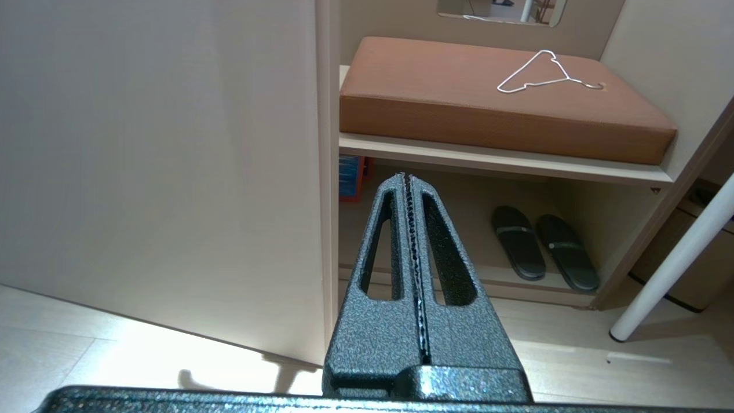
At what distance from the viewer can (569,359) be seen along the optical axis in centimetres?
88.5

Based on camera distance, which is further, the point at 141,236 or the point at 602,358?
the point at 602,358

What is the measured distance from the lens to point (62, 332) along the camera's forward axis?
2.813 feet

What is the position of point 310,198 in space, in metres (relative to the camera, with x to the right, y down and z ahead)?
(-0.084, -0.012, 0.544)

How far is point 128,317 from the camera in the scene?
89.5cm

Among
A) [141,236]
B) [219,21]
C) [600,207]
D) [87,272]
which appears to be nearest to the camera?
[219,21]

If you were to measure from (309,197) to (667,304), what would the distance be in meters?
1.062

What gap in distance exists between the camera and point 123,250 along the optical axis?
0.732 m

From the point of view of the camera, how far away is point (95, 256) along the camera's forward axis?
2.516 feet

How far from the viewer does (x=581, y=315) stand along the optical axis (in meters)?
0.976

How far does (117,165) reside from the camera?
1.944 ft

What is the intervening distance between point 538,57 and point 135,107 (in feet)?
3.218

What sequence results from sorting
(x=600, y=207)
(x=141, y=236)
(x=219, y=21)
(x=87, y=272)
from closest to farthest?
(x=219, y=21) → (x=141, y=236) → (x=87, y=272) → (x=600, y=207)

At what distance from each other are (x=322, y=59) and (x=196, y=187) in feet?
0.987

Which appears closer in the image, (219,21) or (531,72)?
(219,21)

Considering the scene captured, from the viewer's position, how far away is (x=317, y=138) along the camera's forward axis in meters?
0.479

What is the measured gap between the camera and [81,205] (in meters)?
0.675

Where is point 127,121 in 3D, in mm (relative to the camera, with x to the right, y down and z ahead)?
(-346, -122, 535)

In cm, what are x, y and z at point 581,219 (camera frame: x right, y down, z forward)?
(60.9, 3.7, 105.2)

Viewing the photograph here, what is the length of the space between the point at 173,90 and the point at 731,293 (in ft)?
4.799

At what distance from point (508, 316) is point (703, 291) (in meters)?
0.515

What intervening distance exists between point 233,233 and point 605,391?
2.844 ft

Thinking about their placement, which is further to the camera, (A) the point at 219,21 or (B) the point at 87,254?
(B) the point at 87,254
